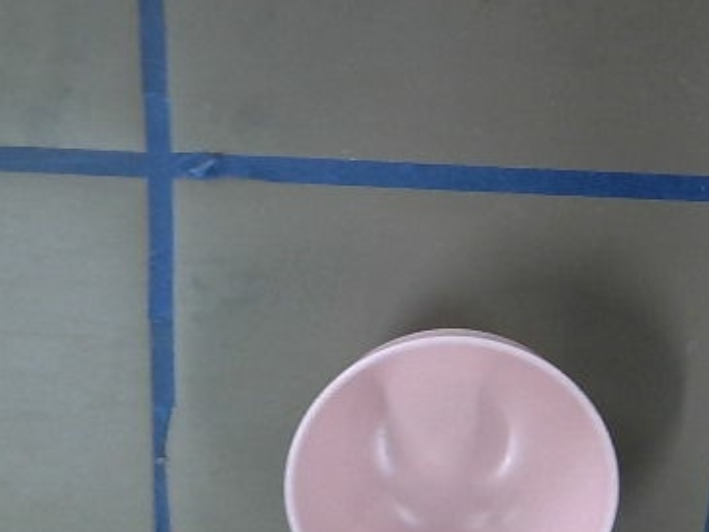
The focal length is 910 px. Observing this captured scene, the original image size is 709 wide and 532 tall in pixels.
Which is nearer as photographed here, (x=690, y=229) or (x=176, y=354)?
(x=690, y=229)

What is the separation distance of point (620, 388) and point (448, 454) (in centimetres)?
7.6

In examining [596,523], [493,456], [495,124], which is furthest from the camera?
[493,456]

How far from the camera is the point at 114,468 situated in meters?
0.39

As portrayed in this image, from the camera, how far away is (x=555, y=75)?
0.34 metres

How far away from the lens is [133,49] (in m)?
0.35

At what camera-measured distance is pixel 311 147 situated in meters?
0.35

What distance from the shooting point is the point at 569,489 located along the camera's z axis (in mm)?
341

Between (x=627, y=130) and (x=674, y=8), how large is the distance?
4.6 cm

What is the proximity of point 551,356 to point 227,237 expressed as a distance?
0.457 ft

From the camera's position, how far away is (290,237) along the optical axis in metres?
0.36

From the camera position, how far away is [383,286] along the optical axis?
1.196ft

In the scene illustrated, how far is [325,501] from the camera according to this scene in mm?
349

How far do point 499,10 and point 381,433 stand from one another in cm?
17.4

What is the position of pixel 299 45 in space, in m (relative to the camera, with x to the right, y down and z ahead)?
(-0.020, -0.082, 0.345)

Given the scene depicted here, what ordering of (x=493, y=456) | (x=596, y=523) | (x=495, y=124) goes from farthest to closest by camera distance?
(x=493, y=456) → (x=495, y=124) → (x=596, y=523)

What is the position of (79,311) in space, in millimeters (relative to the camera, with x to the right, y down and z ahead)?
(-112, 19, 378)

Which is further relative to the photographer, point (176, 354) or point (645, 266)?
point (176, 354)

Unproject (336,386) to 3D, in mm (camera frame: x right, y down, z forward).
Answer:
(-6, 42, 319)

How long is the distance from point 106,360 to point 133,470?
1.99 inches

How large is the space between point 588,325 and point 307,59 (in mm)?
151

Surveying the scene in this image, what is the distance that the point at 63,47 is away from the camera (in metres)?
0.35

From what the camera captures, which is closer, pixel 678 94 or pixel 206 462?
pixel 678 94
